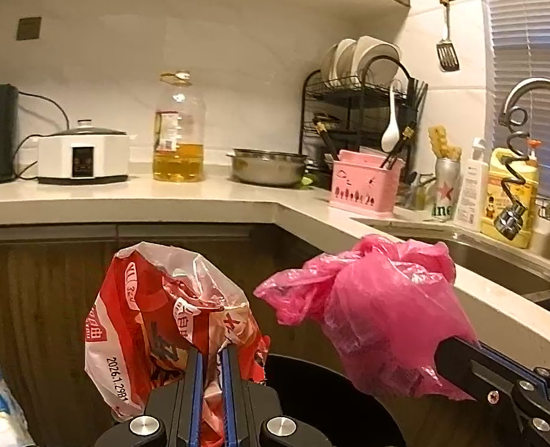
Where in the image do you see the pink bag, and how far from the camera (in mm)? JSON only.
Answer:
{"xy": [384, 317], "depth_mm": 143}

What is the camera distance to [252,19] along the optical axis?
1.239 meters

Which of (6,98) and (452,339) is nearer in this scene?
(452,339)

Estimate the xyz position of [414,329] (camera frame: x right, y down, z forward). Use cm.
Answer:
(6.0, 4.2, 14.1)

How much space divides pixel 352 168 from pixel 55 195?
2.120 ft

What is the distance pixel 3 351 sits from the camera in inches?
24.15

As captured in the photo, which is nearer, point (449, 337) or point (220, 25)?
point (449, 337)

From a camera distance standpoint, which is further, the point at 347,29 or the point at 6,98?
the point at 347,29

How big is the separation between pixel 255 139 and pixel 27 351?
104.4 cm

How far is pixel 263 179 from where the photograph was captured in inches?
44.70

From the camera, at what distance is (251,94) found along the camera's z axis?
130.1 cm

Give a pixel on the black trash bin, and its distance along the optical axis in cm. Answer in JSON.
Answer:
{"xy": [336, 413], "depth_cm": 30.9}

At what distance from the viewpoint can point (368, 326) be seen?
148 mm

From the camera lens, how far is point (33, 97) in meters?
0.968

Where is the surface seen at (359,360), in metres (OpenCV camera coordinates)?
(0.040, 0.061, 0.156)

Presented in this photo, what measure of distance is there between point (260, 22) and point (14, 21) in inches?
35.82

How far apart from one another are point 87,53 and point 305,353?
3.752 ft

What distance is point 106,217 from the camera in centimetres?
65.8

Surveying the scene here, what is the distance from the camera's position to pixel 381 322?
5.66 inches
